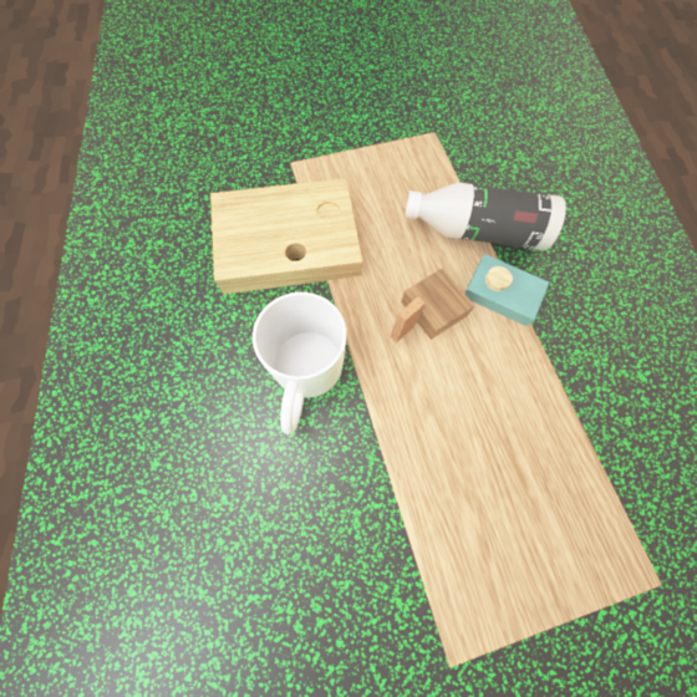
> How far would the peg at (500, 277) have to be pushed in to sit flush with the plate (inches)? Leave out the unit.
0.3
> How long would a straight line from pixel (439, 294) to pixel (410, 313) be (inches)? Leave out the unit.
2.7
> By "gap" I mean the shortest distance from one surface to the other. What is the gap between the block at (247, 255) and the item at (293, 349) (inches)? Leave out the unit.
2.5
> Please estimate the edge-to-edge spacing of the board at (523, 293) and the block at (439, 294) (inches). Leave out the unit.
0.5
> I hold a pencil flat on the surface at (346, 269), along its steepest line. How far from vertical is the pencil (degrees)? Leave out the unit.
1
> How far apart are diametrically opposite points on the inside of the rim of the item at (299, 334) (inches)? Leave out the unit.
3.1
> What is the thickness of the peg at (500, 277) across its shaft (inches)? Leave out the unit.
1.1
